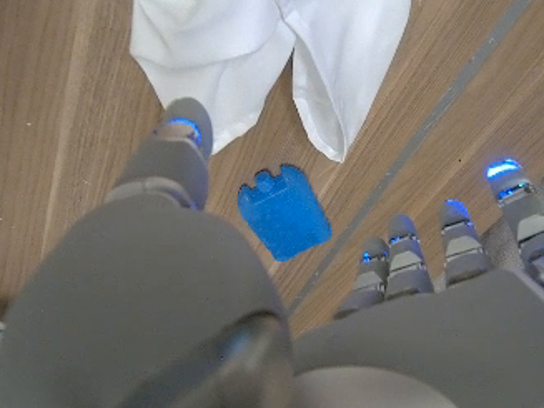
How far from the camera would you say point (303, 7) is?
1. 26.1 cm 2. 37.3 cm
1. 26.1 cm
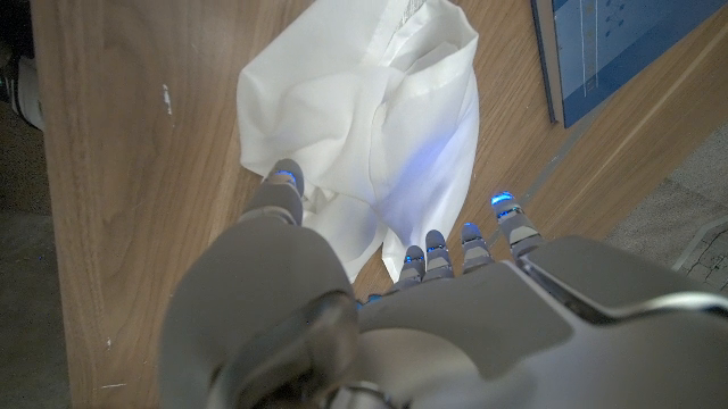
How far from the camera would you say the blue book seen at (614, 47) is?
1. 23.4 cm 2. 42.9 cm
1. 23.4 cm
